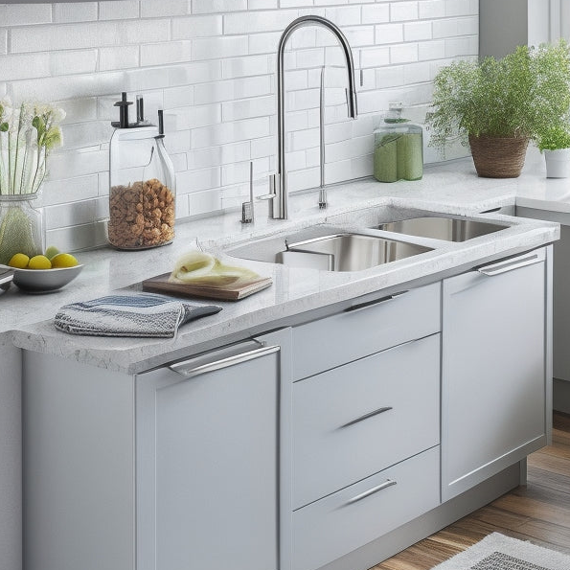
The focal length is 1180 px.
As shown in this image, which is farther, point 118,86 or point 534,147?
point 534,147

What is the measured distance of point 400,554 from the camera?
11.3ft

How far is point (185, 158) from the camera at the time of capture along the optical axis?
368 cm

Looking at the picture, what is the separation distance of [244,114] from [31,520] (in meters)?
1.66

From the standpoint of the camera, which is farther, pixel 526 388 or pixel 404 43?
pixel 404 43

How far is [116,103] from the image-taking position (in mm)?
3250

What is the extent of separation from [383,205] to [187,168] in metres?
0.69

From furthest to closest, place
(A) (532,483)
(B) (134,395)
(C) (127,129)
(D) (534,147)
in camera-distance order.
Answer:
(D) (534,147) → (A) (532,483) → (C) (127,129) → (B) (134,395)

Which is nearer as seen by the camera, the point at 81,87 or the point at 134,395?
the point at 134,395

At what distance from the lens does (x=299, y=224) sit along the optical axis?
3.65 metres

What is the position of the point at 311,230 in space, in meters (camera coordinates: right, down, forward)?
(0.08, -0.17, 3.67)

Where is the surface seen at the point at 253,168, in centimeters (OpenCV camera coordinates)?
(-10, -39, 390)

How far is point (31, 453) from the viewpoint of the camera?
267cm

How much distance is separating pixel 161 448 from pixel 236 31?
170 cm

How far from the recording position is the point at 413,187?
4242 mm

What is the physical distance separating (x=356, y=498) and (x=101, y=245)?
1.05 metres

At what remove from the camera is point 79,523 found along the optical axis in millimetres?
2616

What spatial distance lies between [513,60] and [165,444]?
2.40 m

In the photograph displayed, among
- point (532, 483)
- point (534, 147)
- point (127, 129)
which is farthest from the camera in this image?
point (534, 147)

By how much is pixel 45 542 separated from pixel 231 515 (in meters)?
0.43

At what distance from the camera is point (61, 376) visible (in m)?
2.57

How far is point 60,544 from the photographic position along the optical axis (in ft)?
8.73

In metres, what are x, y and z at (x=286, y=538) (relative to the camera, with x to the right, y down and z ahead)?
(0.00, 0.63, 2.94)
